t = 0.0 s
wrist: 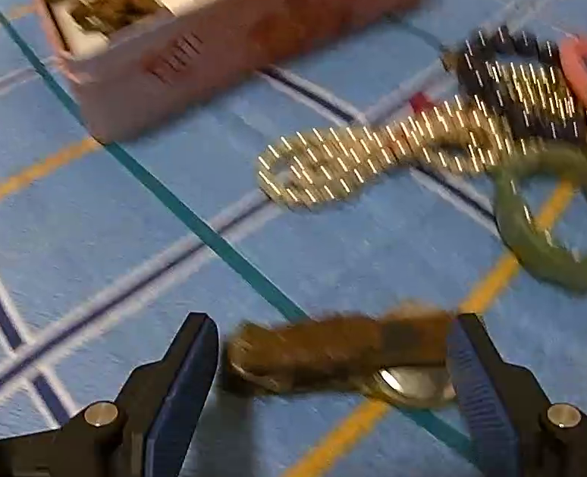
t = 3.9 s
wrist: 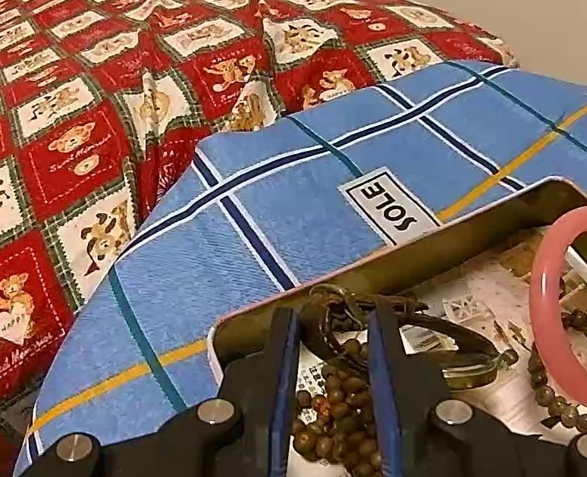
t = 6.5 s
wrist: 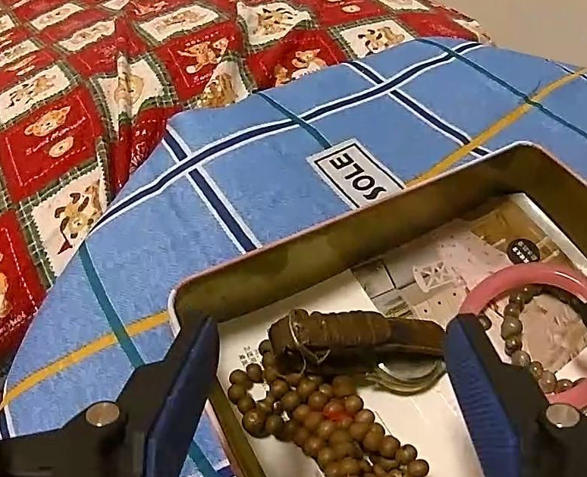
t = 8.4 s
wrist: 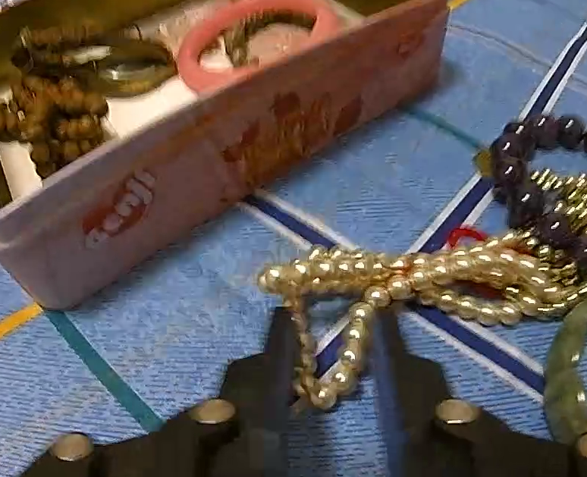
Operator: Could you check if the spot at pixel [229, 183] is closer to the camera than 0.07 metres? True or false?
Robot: False.
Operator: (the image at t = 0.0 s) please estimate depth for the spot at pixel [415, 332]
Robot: 0.13 metres.
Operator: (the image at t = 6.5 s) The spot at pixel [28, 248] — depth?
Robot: 0.27 metres.
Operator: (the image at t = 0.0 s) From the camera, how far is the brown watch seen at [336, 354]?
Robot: 0.12 metres.
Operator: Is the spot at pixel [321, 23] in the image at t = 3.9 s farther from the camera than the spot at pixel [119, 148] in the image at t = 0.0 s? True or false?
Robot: True.
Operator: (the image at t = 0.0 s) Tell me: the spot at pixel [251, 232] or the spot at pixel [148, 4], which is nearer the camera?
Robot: The spot at pixel [251, 232].
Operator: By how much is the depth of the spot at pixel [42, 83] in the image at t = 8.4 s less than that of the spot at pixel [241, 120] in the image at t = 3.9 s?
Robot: 0.17 metres.
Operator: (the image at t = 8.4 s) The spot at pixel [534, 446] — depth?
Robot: 0.07 metres.
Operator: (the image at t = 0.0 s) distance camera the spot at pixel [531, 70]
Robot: 0.19 metres.
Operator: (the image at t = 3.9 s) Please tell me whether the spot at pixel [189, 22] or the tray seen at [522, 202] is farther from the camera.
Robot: The spot at pixel [189, 22].
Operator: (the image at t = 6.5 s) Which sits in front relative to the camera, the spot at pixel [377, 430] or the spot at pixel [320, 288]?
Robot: The spot at pixel [377, 430].
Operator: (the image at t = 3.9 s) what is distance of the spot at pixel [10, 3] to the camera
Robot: 0.79 metres.
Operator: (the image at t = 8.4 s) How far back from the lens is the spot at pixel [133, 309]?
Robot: 0.14 metres.
